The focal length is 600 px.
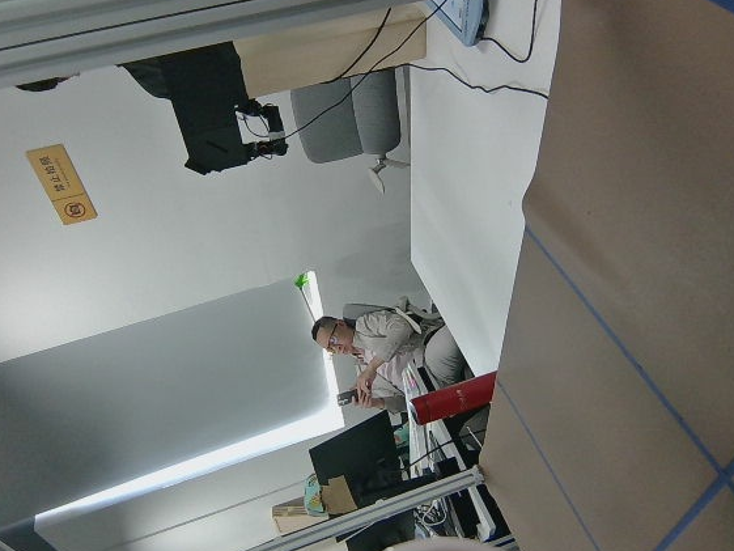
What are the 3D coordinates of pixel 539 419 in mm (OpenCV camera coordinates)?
(291, 243, 1023)

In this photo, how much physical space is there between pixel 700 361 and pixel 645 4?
1.112ft

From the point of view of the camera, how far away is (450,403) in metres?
1.392

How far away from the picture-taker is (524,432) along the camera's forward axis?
1.108 m

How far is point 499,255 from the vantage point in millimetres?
1250

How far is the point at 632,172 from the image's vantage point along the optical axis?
61.0 cm

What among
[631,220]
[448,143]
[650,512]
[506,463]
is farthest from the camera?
[448,143]

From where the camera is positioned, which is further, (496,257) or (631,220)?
(496,257)

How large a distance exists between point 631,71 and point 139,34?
0.441 m

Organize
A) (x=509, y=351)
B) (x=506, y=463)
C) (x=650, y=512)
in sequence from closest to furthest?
(x=650, y=512)
(x=509, y=351)
(x=506, y=463)

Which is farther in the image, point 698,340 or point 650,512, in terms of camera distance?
point 650,512

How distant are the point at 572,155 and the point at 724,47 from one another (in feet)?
0.802

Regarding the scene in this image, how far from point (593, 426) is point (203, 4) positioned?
71.6 centimetres

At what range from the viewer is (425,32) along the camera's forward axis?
4.139ft

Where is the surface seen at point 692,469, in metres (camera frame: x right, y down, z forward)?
(0.352, 0.209, 0.654)

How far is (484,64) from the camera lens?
1.066 metres

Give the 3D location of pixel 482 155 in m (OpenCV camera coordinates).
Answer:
(0.226, -0.236, 1.185)

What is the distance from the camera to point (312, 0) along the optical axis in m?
0.509

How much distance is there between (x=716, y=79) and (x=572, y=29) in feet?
0.638

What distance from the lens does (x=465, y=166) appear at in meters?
1.280

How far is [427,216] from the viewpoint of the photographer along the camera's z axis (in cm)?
161.4

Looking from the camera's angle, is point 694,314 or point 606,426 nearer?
point 694,314

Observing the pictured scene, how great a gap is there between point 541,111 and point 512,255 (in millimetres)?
330
